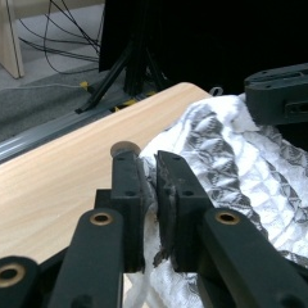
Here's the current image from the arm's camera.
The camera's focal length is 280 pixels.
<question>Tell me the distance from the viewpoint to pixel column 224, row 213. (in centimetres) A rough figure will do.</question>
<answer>7 cm</answer>
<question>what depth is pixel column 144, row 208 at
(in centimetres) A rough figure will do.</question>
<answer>8 cm</answer>
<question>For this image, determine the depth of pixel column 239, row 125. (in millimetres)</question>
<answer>165 mm</answer>
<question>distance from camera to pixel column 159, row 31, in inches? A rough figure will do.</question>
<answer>53 in</answer>
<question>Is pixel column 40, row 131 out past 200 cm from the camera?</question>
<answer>nope</answer>
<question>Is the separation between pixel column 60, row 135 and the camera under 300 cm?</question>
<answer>yep</answer>
